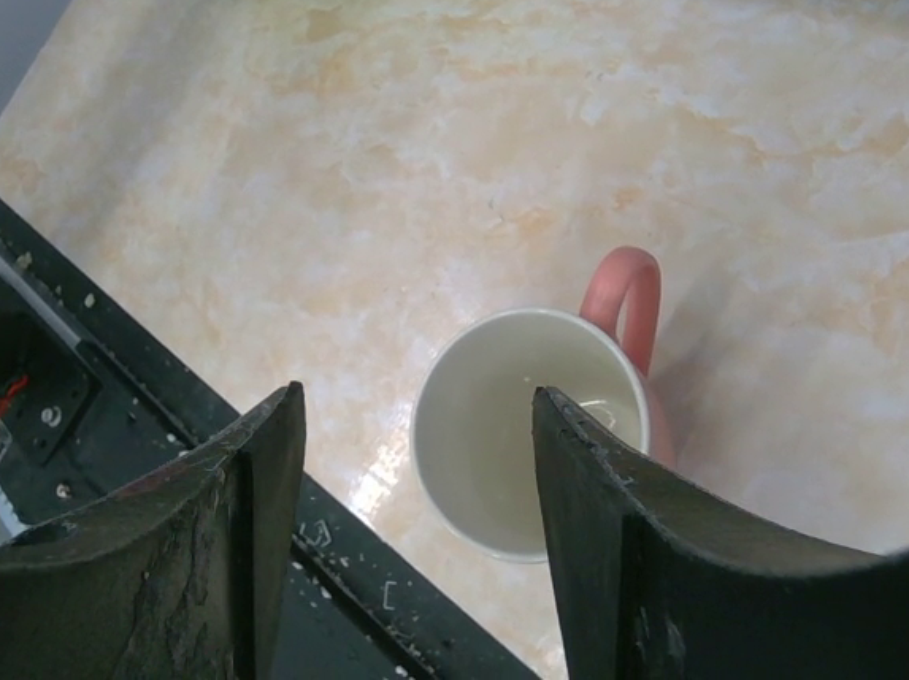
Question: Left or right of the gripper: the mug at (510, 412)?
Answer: Right

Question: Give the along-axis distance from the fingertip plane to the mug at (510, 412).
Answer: Roughly 0.061 metres

